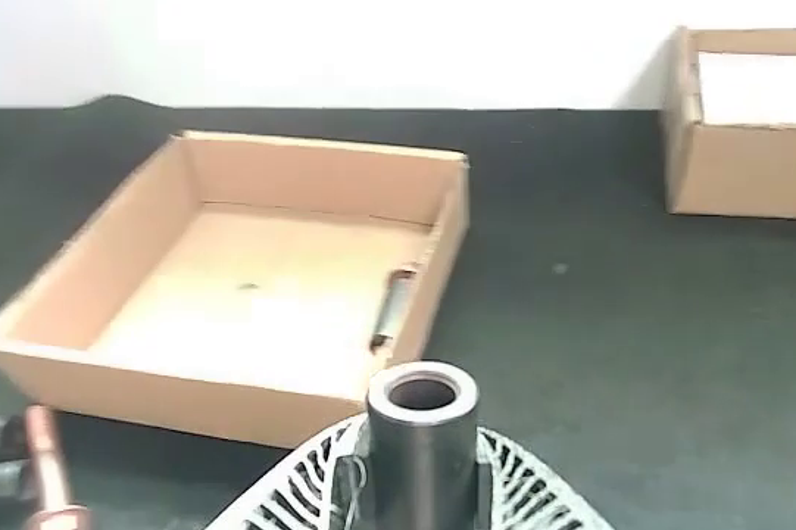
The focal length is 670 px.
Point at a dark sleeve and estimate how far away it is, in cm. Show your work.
Position in the image: (421, 495)
Endpoints: (370, 471), (477, 471)
Size in pixels = 477 - 370 = 107 px
True size ≈ 1.9 cm
Distance = focal length * true size / size in pixels = 670 * 1.9 / 107 = 11.9 cm
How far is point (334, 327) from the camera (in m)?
0.319
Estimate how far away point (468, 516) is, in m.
0.121
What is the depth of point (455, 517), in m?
0.119
